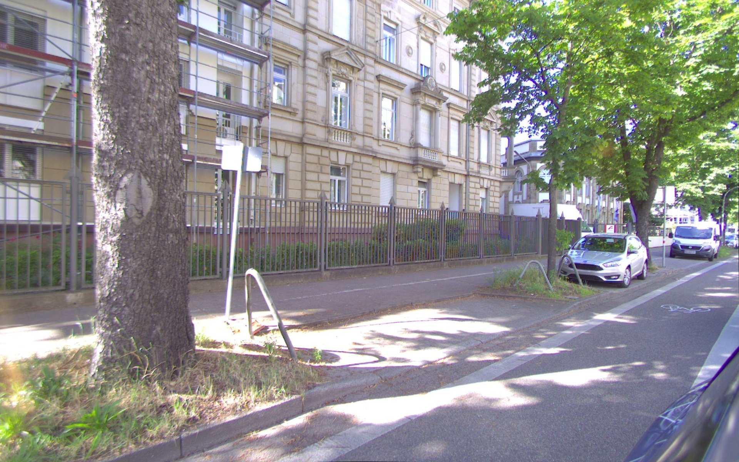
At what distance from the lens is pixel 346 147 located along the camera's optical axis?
683 inches

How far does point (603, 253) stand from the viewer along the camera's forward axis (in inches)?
433

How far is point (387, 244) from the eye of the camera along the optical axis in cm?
1174

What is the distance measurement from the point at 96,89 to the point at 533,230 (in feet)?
59.1

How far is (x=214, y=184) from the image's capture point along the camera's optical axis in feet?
44.9

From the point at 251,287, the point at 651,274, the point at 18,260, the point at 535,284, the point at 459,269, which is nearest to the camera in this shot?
the point at 18,260

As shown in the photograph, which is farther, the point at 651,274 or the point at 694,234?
the point at 694,234

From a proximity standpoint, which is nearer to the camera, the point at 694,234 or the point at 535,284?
the point at 535,284

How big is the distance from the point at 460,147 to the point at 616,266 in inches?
583

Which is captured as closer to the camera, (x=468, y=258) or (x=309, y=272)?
(x=309, y=272)

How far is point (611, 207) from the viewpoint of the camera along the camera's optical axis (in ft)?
147

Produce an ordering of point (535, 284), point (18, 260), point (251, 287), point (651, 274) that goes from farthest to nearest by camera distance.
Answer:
point (651, 274), point (535, 284), point (251, 287), point (18, 260)

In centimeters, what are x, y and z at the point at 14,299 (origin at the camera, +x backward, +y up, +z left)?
(-576, -106, 529)

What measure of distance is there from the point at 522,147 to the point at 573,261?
29.1m

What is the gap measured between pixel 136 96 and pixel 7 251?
16.0ft

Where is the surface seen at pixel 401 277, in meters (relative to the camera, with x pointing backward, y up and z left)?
(-10.43, -1.33, -1.01)

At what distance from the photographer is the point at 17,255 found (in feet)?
20.3

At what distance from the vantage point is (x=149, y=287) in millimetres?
6990

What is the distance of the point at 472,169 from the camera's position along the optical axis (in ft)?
80.3

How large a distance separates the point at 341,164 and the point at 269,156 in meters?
4.53

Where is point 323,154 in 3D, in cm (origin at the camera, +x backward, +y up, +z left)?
(-1674, 302, 181)

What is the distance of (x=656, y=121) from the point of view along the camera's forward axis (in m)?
15.1

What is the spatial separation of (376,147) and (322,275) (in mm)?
10924
